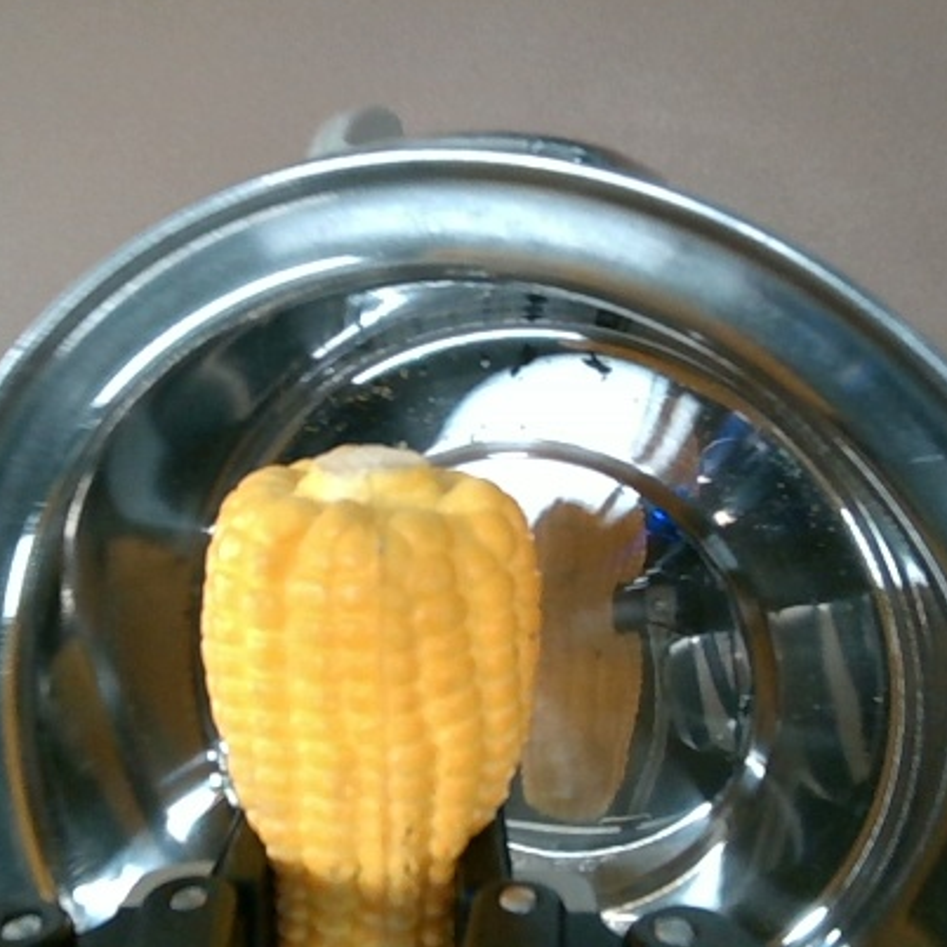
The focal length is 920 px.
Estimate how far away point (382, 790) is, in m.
0.117
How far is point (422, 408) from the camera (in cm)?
23.9
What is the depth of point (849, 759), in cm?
23.6
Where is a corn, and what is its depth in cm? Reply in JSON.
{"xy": [371, 608], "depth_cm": 11.2}
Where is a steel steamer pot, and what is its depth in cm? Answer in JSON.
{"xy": [903, 766], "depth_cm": 22.4}
